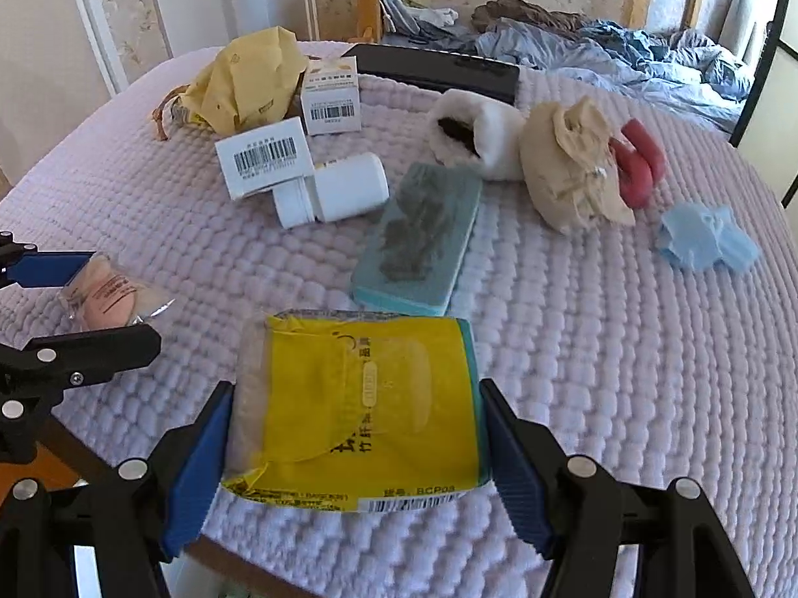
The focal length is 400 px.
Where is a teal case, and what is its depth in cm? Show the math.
Position in the image: (411, 259)
Edges: (376, 226), (463, 255)
Apparent size = √((463 - 376)² + (255 - 226)²) = 92 px
Physical size ≈ 4.1 cm
Depth = focal length · physical size / apparent size = 400 · 4.1 / 92 = 17.8 cm
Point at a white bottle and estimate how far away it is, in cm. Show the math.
Position in the image: (350, 186)
Edges: (276, 205), (385, 177)
Apparent size = √((385 - 276)² + (205 - 177)²) = 113 px
Physical size ≈ 5.5 cm
Depth = focal length · physical size / apparent size = 400 · 5.5 / 113 = 19.5 cm
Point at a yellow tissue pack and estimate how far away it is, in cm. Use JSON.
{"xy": [353, 412], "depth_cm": 9.8}
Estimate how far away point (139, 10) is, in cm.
60.6
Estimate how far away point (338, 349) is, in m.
0.109
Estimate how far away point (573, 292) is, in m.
0.164
